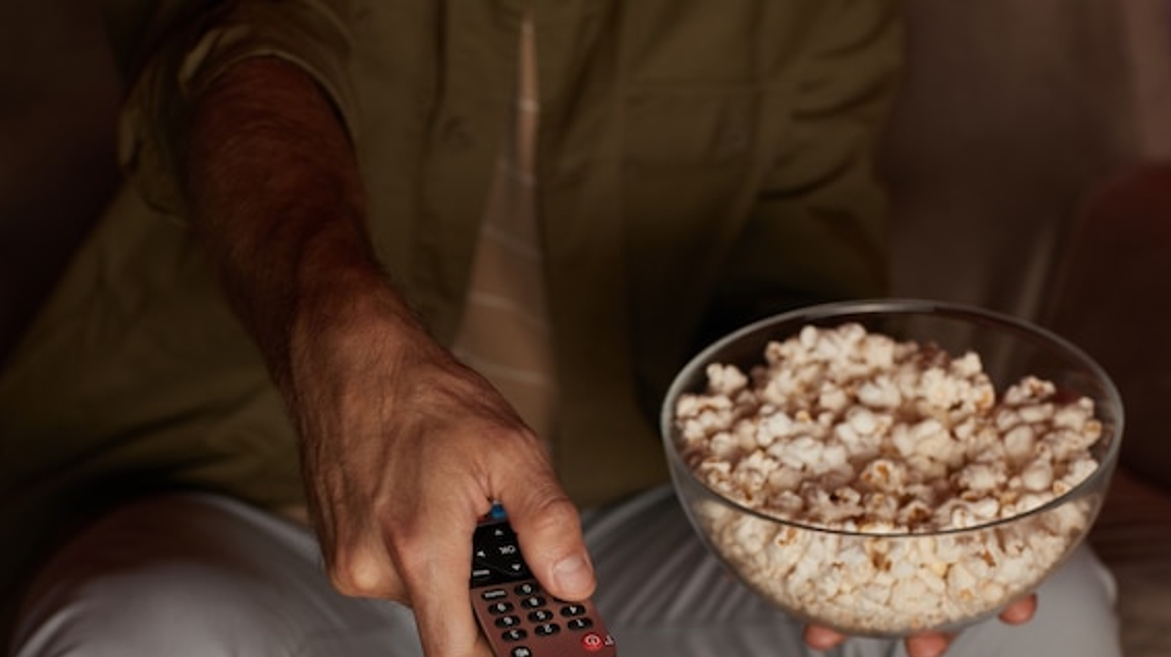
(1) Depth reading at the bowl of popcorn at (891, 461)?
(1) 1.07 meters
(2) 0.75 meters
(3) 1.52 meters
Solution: (3) 1.52 meters
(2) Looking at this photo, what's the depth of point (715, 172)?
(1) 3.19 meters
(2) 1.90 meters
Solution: (2) 1.90 meters
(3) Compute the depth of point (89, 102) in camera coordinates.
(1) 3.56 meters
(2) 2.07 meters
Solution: (2) 2.07 meters
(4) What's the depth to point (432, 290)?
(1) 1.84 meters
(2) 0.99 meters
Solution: (1) 1.84 meters
